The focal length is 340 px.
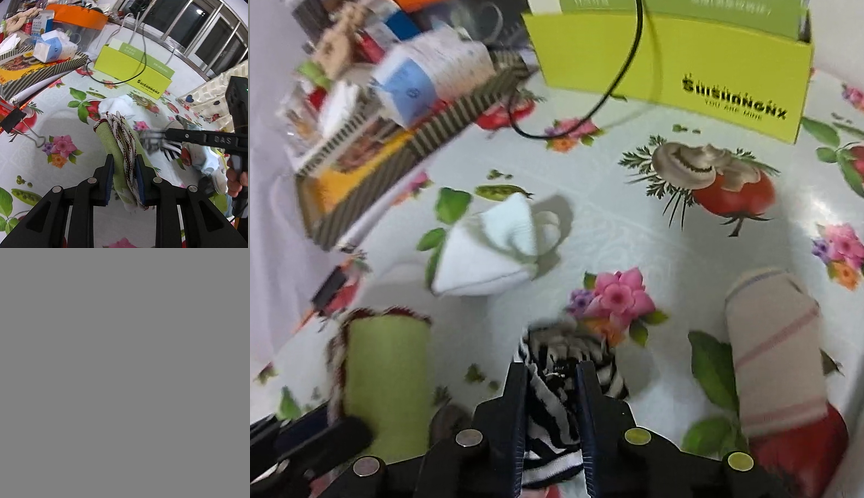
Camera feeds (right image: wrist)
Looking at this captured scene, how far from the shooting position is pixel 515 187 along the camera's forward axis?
0.27m

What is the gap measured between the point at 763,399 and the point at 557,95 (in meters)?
0.34

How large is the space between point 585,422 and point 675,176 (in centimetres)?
20.0

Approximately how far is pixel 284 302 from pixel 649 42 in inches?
48.01

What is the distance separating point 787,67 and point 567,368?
0.25 meters

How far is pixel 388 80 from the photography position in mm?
346

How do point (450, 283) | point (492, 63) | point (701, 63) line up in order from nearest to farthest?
point (450, 283)
point (701, 63)
point (492, 63)

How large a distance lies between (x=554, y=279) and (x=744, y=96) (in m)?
0.21

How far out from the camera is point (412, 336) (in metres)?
0.16

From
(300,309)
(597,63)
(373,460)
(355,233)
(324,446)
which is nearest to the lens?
(373,460)

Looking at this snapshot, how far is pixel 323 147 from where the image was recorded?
0.43 metres

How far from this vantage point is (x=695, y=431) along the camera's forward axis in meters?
0.14

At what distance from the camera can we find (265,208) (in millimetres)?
725

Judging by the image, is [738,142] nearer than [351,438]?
No

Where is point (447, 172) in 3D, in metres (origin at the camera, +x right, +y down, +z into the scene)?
(-0.106, -0.077, 0.313)

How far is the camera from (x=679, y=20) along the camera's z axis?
0.20m

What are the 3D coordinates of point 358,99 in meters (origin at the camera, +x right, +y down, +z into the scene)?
(-0.332, -0.266, 0.462)

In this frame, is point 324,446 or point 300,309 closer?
point 324,446

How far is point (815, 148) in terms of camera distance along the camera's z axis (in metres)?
0.22

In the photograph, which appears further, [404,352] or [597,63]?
[597,63]

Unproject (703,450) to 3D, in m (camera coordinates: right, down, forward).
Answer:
(0.075, 0.099, 0.136)

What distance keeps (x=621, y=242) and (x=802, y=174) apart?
0.531 feet

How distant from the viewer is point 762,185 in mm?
213
